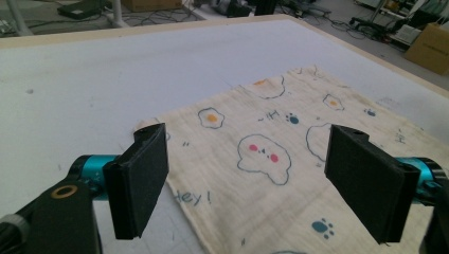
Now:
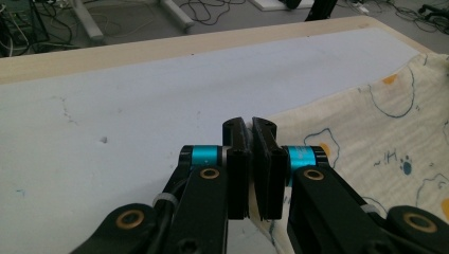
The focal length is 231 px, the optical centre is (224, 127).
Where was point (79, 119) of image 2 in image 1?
[6, 78]
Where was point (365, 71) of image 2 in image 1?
[272, 46]
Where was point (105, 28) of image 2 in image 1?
hidden
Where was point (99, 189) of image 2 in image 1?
[23, 122]
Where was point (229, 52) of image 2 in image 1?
[153, 34]
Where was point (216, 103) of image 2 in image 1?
[137, 66]
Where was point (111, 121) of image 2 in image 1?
[38, 79]
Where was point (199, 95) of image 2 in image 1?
[122, 62]
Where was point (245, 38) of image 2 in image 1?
[171, 27]
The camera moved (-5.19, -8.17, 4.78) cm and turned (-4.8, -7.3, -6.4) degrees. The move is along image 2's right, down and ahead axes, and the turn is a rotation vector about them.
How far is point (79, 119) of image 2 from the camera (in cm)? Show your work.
Same point in image 1: (6, 78)
Lens distortion: small
With the camera's turn undone = (6, 78) rotated by (4.8, 7.3, 6.4) degrees = (59, 43)
Shift in y = 43 − 119 = -76 px
Pixels from centre = 43 − 127 = -84 px
Depth = (focal length × move down − pixels from centre × move ahead) ÷ shift = (231 × (-8.17) − (-84) × 4.78) ÷ (-76) = (-1887.27 − (-401.52)) ÷ (-76) = -1485.75 ÷ (-76) = 19.5 cm
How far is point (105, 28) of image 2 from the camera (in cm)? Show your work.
Same point in image 1: hidden, so can't triangulate
Estimated depth ≈ 143.5 cm
